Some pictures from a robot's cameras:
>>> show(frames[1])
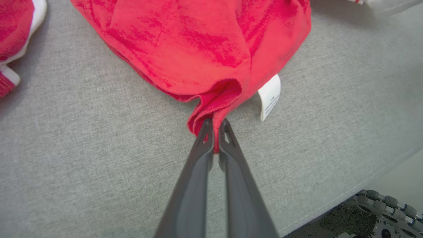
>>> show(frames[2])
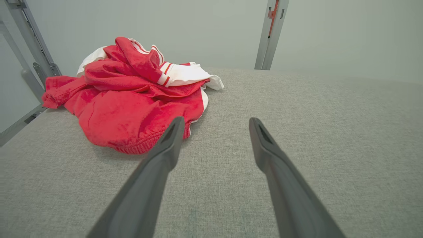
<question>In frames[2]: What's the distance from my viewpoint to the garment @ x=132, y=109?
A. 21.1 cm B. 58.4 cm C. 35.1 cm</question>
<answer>A</answer>
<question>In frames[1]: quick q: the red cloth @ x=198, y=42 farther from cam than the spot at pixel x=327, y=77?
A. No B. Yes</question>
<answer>A</answer>
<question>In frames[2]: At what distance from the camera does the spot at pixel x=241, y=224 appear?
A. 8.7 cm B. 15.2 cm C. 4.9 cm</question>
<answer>B</answer>
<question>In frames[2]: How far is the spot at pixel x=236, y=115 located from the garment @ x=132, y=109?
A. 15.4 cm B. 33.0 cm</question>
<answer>A</answer>
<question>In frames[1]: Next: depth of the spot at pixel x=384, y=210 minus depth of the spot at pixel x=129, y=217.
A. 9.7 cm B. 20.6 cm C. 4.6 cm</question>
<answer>B</answer>
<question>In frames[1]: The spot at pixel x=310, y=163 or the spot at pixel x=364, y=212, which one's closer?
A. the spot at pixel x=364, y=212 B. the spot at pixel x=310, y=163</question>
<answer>B</answer>
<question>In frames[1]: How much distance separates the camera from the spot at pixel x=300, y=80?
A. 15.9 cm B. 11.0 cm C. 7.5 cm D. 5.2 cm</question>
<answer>A</answer>
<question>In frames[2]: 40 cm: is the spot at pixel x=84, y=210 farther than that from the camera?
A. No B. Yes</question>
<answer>A</answer>
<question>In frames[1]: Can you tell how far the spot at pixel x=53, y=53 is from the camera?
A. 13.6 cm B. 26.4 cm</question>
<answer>A</answer>
